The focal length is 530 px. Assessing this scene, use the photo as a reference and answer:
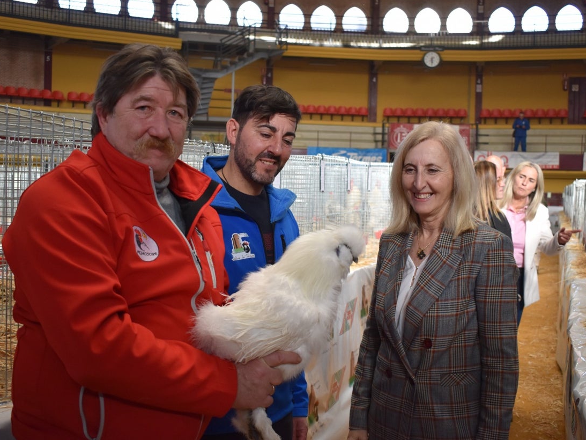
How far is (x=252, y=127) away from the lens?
2105 millimetres

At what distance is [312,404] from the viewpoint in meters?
3.38

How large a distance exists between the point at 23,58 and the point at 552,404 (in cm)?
2046

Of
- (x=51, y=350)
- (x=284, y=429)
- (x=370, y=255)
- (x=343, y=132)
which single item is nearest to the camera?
(x=51, y=350)

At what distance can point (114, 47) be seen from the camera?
20.3 meters

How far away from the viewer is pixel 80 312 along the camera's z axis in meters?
1.04

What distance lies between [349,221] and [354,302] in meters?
2.67

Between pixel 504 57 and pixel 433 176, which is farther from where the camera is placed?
pixel 504 57

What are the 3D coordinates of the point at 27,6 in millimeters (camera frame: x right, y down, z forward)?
(-9228, -7415, 18297)

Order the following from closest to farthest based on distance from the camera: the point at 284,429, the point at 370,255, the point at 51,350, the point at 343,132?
the point at 51,350, the point at 284,429, the point at 370,255, the point at 343,132

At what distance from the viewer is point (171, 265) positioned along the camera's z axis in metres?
1.25

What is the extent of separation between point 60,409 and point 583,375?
7.03 feet

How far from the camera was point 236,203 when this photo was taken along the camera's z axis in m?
1.96

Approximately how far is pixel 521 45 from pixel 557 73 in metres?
2.19

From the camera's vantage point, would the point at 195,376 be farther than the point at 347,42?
No

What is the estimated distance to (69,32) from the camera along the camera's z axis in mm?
18576

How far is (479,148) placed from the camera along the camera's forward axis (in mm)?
20307

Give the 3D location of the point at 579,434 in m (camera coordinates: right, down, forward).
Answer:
(1.14, 0.85, 2.12)

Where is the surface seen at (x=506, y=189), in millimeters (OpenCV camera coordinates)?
(1857, -263, 4617)

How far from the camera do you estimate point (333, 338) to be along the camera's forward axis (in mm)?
3748

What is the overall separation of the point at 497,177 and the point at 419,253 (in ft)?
10.3

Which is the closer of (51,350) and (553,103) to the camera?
(51,350)

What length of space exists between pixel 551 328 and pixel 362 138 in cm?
1441
